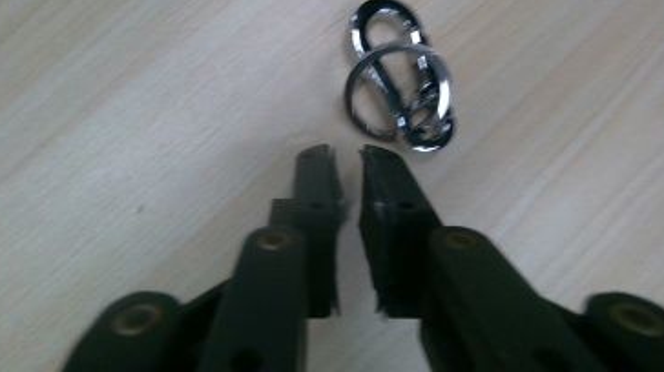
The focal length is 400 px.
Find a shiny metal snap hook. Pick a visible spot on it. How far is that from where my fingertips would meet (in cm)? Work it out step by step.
Where the fingertips would meet: pixel (342, 179), depth ≈ 11.4 cm
Shiny metal snap hook: pixel (427, 134), depth ≈ 12.2 cm
Forward = object depth - fingertip depth = 12.2 - 11.4 = 0.8 cm
Right of the fingertips ≈ 2.7 cm
Down from the fingertips ≈ -1.3 cm
Straight-line distance = sqrt(forward^2 + right^2 + down^2) = sqrt(0.8^2 + 2.7^2 + (-1.3)^2) = 3.1 cm
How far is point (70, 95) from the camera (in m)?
0.110
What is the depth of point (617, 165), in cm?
13.3
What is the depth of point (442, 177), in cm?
12.5
